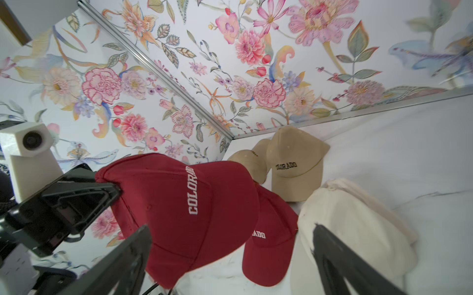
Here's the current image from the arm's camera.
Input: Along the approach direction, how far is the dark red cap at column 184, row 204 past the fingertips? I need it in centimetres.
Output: 9.7 centimetres
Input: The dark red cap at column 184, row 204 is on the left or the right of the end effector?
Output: left
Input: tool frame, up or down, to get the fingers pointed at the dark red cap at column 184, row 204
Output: down
